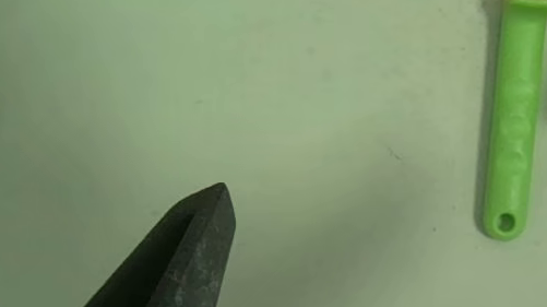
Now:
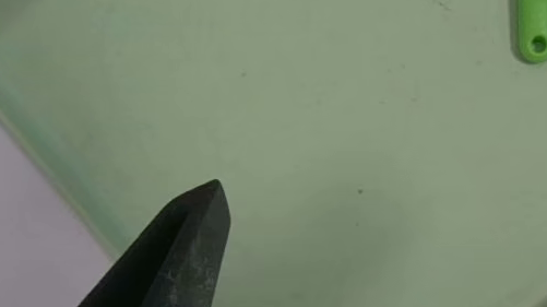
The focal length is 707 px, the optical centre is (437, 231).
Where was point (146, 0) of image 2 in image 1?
[40, 111]
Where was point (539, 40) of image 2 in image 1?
[507, 217]
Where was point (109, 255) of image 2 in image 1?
out of view
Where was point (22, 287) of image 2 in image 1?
out of view
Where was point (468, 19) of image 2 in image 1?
[428, 180]
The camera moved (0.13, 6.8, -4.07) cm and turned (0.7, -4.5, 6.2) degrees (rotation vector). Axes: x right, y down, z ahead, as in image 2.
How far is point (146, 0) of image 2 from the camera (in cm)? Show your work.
In image 1: (40, 111)
Lens distortion: small
Without the rotation = (40, 111) rotated by (-0.7, 4.5, -6.2) degrees = (101, 163)
Parallax in y = 163 - 0 = 163 px
Pixels from centre = 163 - 231 = -68 px
Depth = (focal length * move down - pixels from centre * move ahead) / parallax = (707 * 6.8 - (-68) * (-4.07)) / 163 = (4807.6 - 276.76) / 163 = 4530.84 / 163 = 27.8 cm
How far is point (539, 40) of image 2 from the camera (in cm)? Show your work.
In image 1: (507, 217)
Lens distortion: small
Without the rotation = (507, 217) rotated by (-0.7, 4.5, -6.2) degrees = (562, 215)
Parallax in y = 215 - 40 = 175 px
Pixels from centre = 215 - 231 = -16 px
Depth = (focal length * move down - pixels from centre * move ahead) / parallax = (707 * 6.8 - (-16) * (-4.07)) / 175 = (4807.6 - 65.12) / 175 = 4742.48 / 175 = 27.1 cm
